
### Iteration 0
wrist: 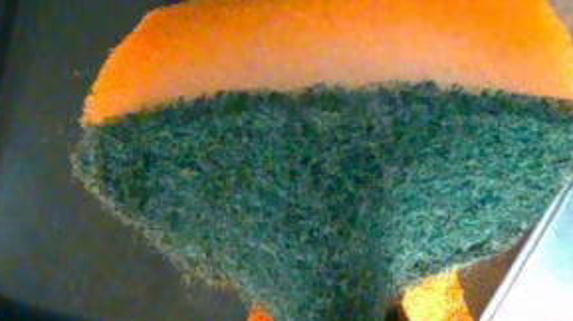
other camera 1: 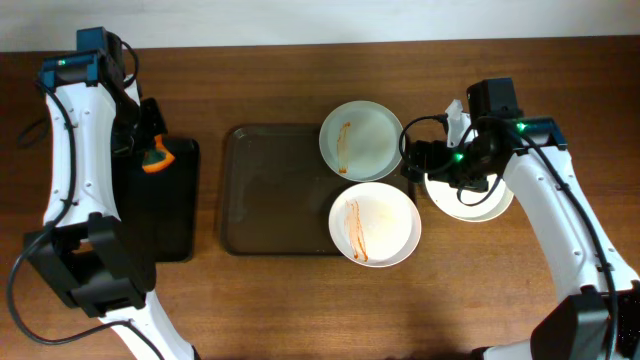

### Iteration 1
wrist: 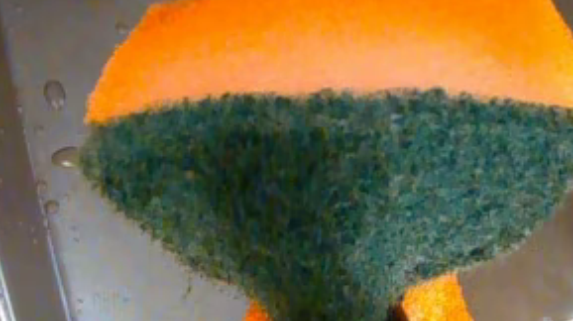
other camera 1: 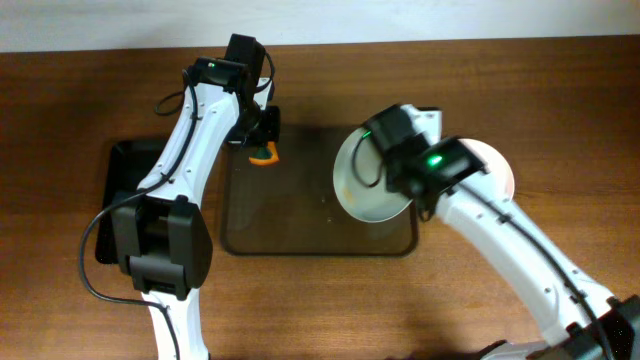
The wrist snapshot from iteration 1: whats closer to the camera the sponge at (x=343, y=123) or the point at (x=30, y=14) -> the sponge at (x=343, y=123)
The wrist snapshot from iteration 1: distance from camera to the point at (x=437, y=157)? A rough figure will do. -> The point at (x=437, y=157) sits about 7 cm away.
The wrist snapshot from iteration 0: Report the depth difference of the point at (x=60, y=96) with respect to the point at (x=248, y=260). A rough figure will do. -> The point at (x=60, y=96) is farther by 19 cm.
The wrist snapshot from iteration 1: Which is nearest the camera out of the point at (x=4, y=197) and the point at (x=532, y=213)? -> Closer: the point at (x=532, y=213)
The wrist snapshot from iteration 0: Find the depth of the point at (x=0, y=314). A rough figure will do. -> The depth is 31 cm.
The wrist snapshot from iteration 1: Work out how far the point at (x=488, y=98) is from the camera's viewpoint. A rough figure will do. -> Roughly 7 cm from the viewpoint.
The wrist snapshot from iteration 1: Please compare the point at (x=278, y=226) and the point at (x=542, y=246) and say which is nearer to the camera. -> Going with the point at (x=278, y=226).
